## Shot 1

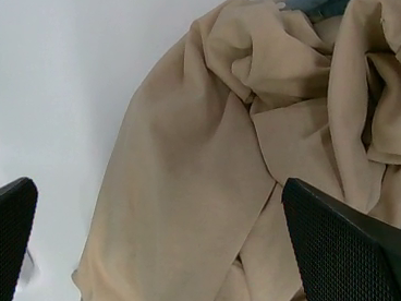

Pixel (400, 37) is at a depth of 21.8 cm.
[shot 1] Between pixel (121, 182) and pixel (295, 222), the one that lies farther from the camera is pixel (121, 182).
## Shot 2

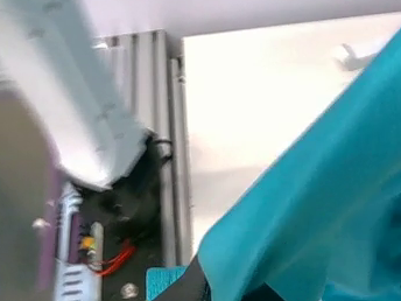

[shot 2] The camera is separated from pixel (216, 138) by 58.1 cm.
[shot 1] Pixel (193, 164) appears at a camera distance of 26.6 cm.
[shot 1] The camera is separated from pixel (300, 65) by 26.8 cm.
